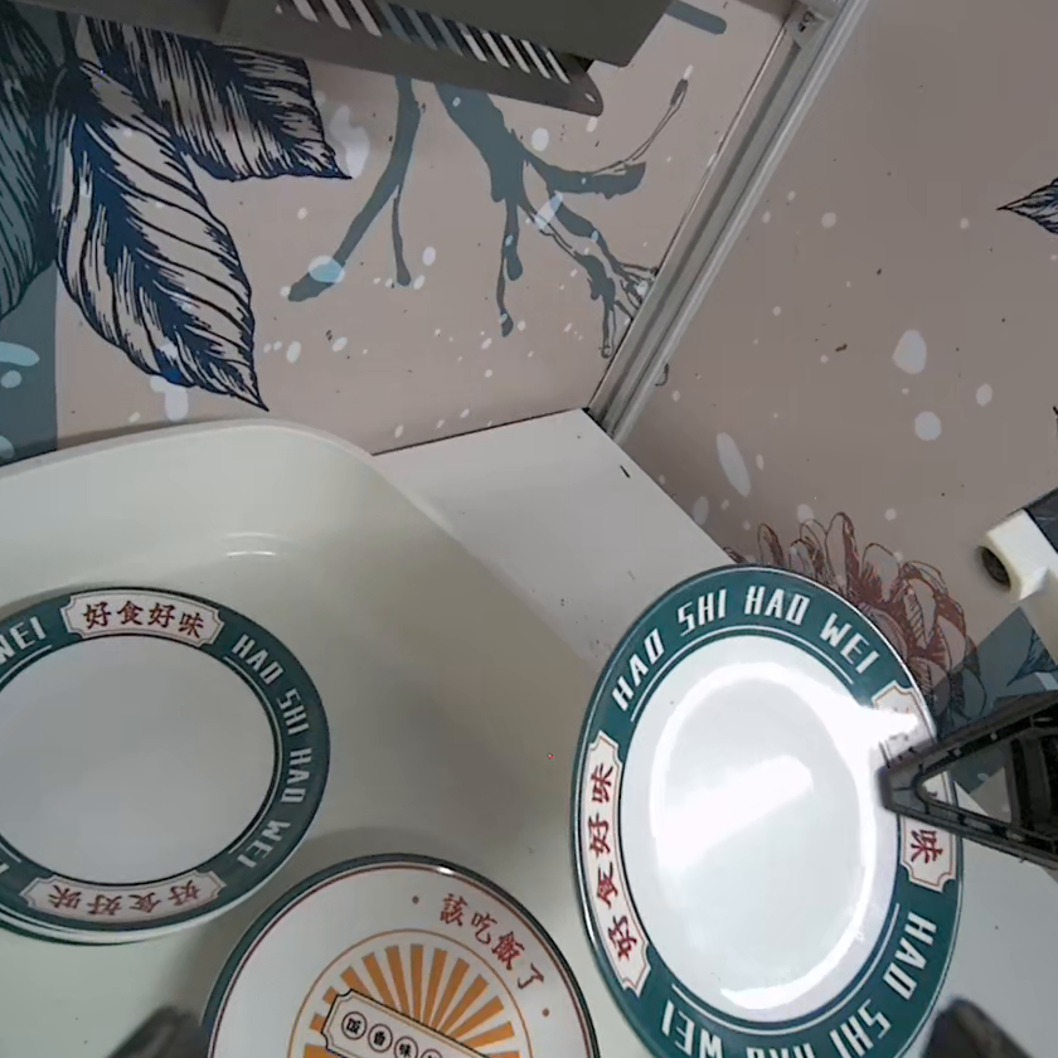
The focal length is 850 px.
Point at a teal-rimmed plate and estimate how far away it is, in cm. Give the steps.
Pixel: (115, 745)
Opposite edges: (113, 587), (113, 940)
Apparent size = 940 - 587 = 353 px
True size ≈ 17.8 cm
Depth = focal length × true size / apparent size = 850 × 17.8 / 353 = 42.9 cm
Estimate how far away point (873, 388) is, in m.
0.764
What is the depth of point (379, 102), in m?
0.512
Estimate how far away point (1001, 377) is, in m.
0.691
